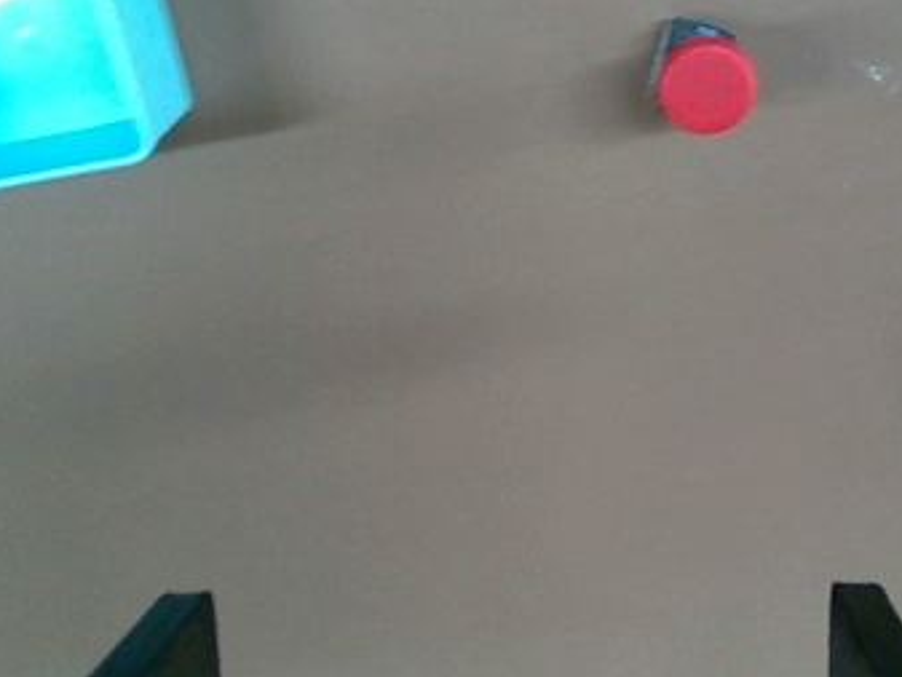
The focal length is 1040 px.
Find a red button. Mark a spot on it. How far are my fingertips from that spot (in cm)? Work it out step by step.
Where the fingertips would meet: pixel (529, 612), depth ≈ 16.4 cm
Red button: pixel (707, 81), depth ≈ 40.8 cm
Forward = object depth - fingertip depth = 40.8 - 16.4 = 24.4 cm
Right of the fingertips ≈ 5.5 cm
Down from the fingertips ≈ -11.7 cm
Total distance = √(forward² + right² + down²) = √(24.4² + 5.5² + (-11.7)²) = 27.6 cm
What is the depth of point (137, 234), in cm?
49.9
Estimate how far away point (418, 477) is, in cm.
53.9
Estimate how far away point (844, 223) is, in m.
0.51
